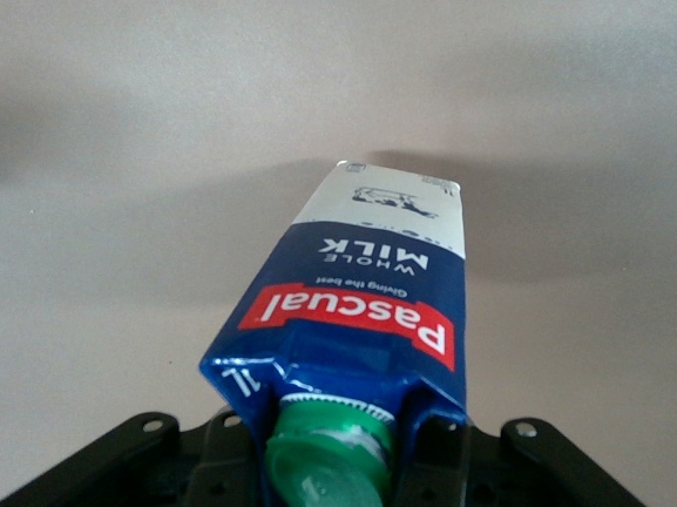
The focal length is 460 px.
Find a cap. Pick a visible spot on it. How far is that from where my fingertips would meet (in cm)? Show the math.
Where the fingertips would meet: at (348, 402), depth ≈ 16.4 cm
Cap: at (327, 459), depth ≈ 9.9 cm
Forward = object depth - fingertip depth = 9.9 - 16.4 = -6.5 cm
Right of the fingertips ≈ 0.0 cm
Down from the fingertips ≈ -1.2 cm
Total distance = √(forward² + right² + down²) = √((-6.5)² + 0.0² + (-1.2)²) = 6.6 cm
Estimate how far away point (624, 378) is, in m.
0.364
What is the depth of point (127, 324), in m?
0.370
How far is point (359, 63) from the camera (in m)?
0.296
